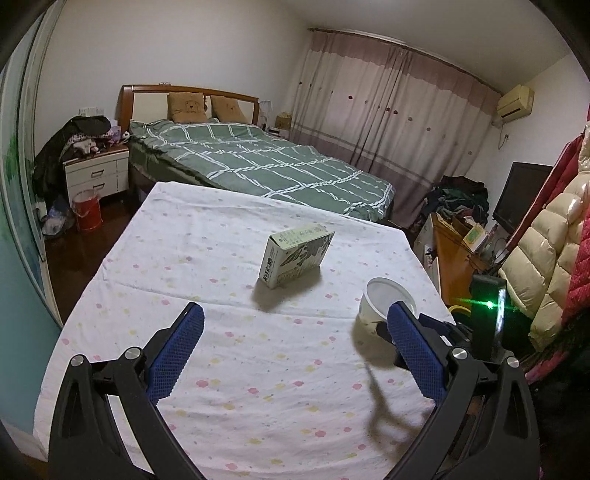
Operator: Camera distance of the spot at pixel (403, 72)? No need to be exact. Reply in plain English.
Robot: Roughly 2.1 m from the viewpoint.
Operator: Camera distance of the green bed near (258, 163)? No need to be exact. Reply in plain English.
Robot: Roughly 1.5 m from the viewpoint.
Operator: Camera distance of the spot at pixel (237, 175)? No need to be exact. Reply in plain English.
Robot: Roughly 1.2 m from the viewpoint.
